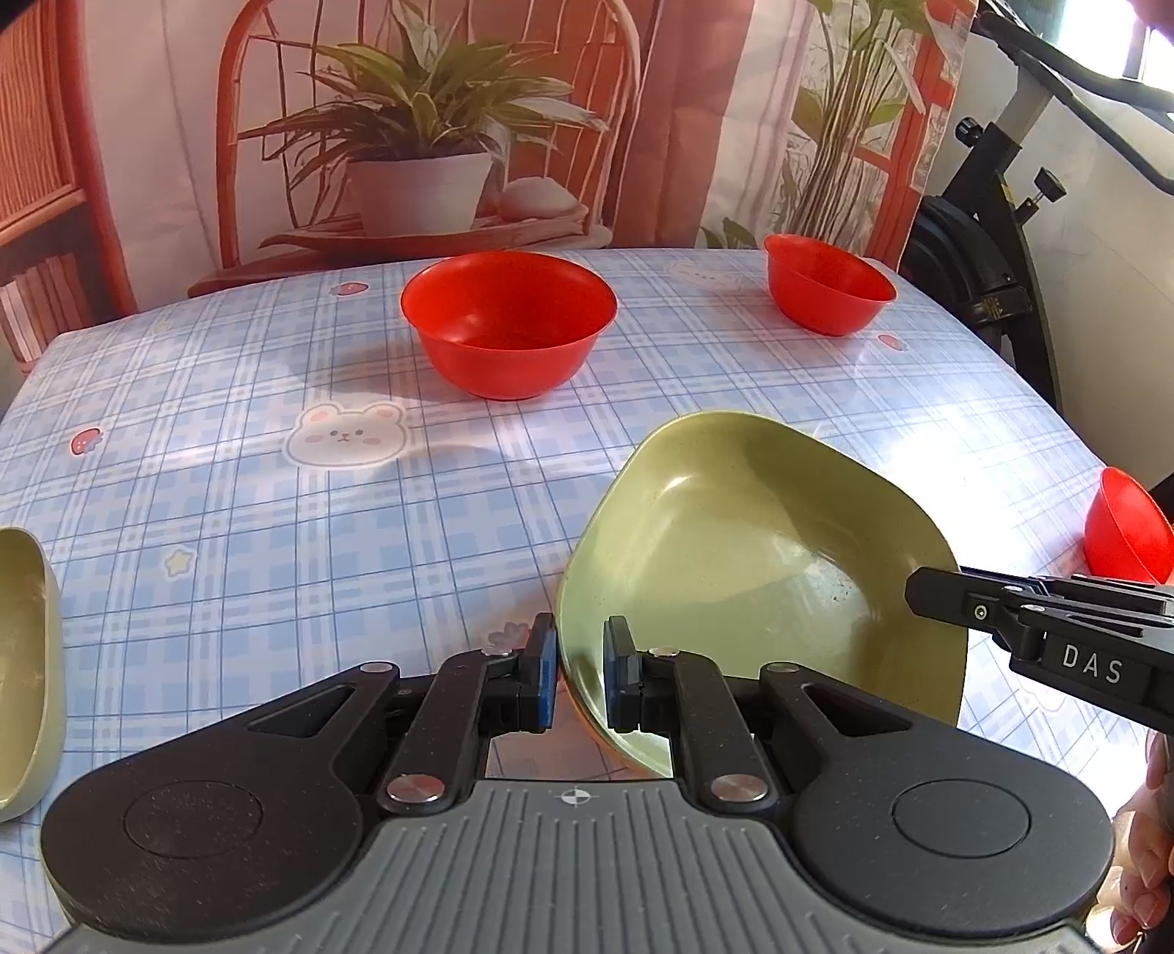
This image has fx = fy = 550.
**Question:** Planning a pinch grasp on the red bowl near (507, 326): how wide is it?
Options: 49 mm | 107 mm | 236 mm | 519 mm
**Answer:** 107 mm

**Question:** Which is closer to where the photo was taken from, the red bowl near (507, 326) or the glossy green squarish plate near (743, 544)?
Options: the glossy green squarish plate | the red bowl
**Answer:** the glossy green squarish plate

